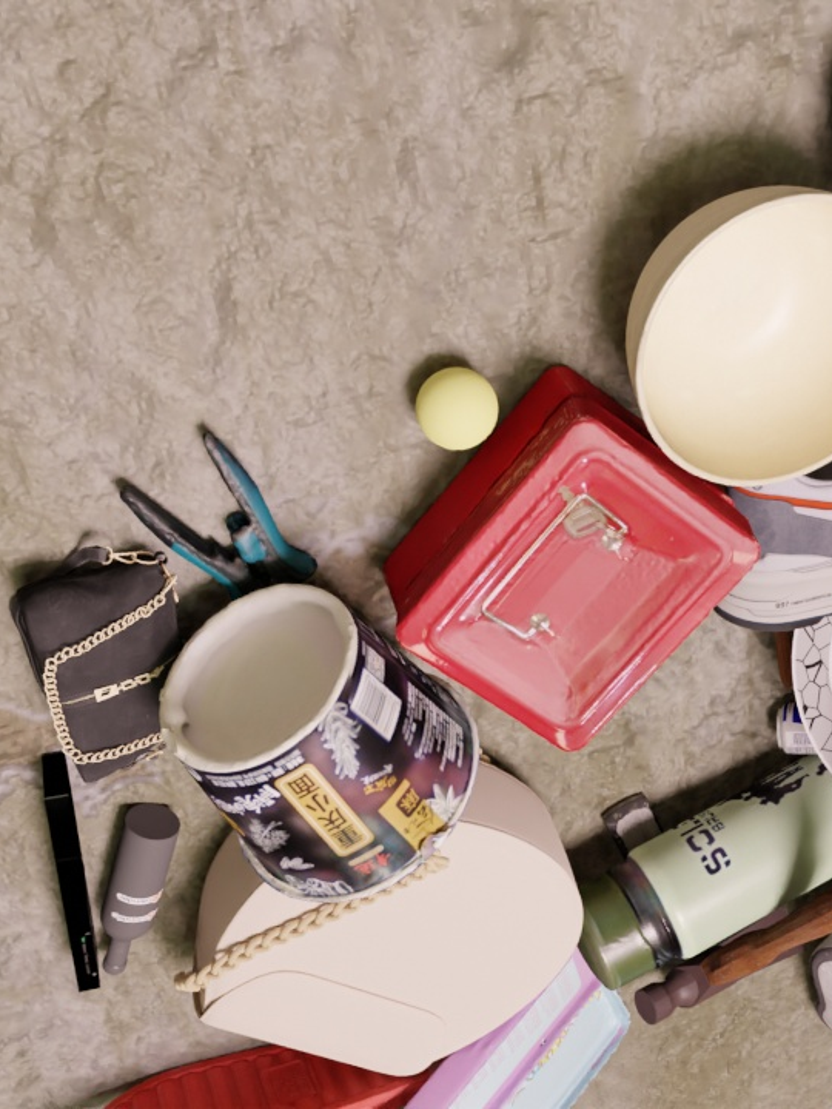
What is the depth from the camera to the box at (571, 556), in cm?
73.4
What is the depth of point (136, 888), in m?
0.781
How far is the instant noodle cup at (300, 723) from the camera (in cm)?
69.9
